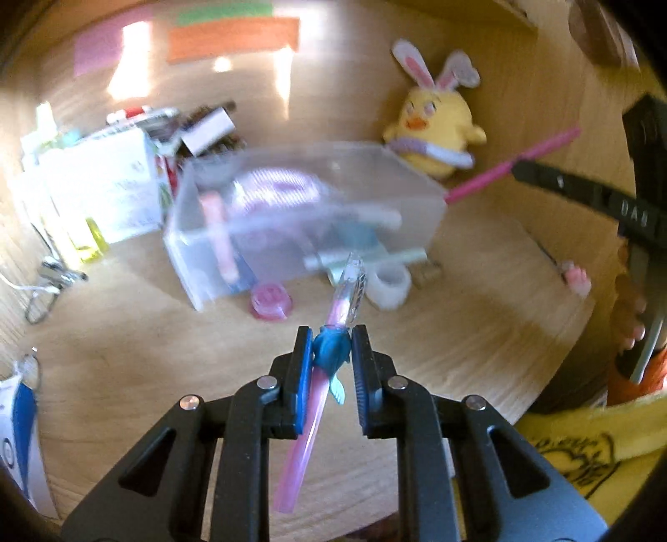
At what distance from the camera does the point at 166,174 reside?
26.7 cm

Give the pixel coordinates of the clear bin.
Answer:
[292,233]

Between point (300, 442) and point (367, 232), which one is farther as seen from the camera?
point (367, 232)

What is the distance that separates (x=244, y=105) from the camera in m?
0.337

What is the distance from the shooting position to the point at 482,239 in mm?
316

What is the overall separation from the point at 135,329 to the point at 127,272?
0.086m

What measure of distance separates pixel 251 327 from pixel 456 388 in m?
0.171

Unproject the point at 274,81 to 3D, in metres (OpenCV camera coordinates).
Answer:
(-0.097, -0.309, 0.327)

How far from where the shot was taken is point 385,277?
222 millimetres

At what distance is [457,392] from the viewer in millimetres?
166

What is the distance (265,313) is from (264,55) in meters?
0.389

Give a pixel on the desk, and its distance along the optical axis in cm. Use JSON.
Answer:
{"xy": [458, 354], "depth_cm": 19.1}

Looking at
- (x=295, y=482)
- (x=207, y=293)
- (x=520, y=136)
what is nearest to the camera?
(x=295, y=482)

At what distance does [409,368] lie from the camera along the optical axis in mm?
181

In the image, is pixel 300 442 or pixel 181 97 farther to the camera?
pixel 181 97

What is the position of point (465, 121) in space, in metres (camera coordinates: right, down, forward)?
(0.226, -0.255, 0.341)

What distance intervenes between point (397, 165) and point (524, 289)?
22.5cm

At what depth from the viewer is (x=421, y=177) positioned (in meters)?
0.263

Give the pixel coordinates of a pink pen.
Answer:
(311,421)

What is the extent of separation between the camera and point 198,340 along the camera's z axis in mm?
182
